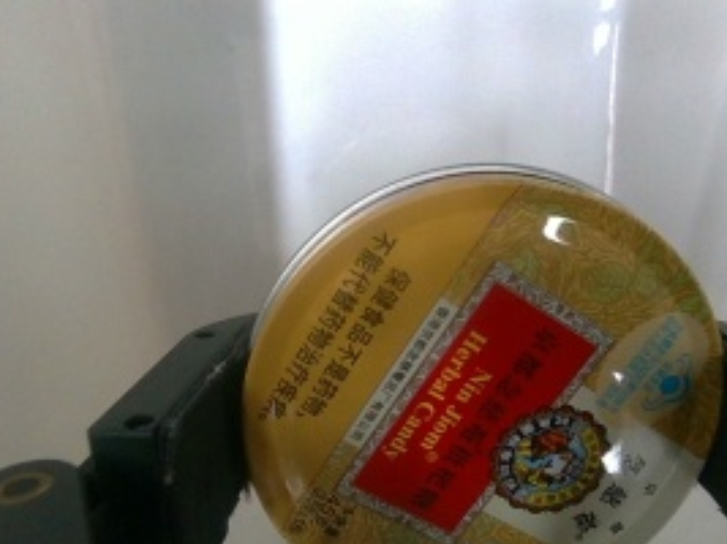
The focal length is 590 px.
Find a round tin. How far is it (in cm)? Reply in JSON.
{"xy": [483, 376], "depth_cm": 8.0}
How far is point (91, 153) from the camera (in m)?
0.133
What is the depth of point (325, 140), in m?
0.136
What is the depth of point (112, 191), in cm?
13.7
